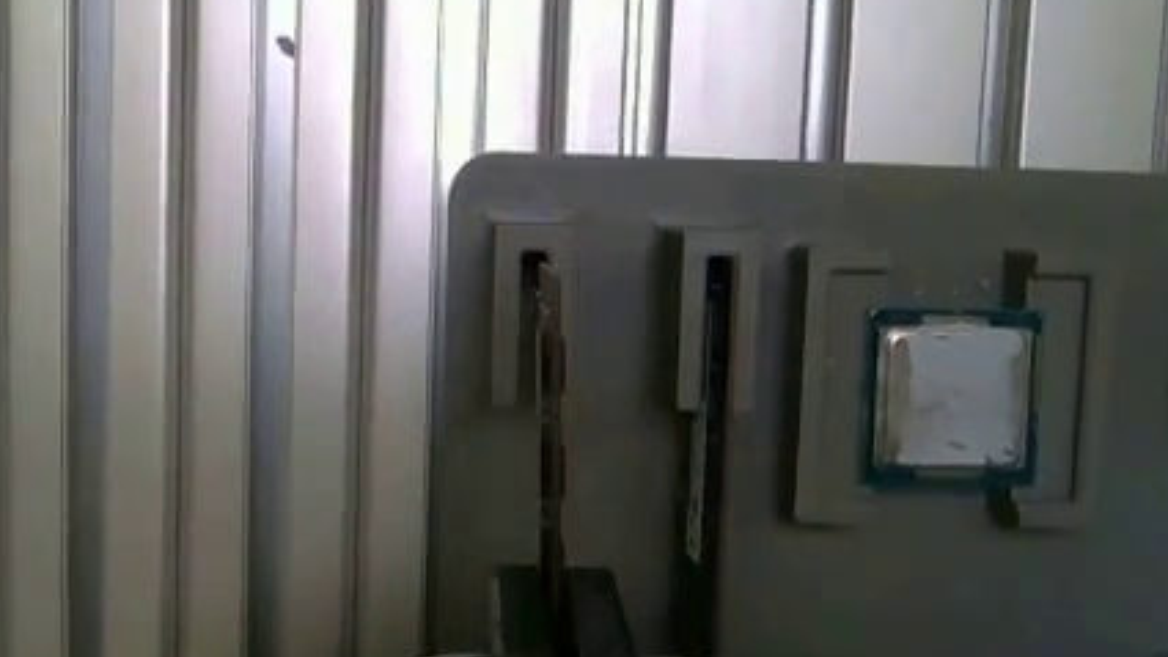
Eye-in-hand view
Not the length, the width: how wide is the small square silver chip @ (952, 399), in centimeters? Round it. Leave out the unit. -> 3
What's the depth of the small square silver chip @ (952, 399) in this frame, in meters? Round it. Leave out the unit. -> 0.22
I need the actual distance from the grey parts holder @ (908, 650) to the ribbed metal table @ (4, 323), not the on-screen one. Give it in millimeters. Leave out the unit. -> 210
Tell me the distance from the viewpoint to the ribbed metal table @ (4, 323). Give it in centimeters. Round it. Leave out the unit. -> 24
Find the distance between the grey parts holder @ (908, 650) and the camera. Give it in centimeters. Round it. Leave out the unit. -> 24
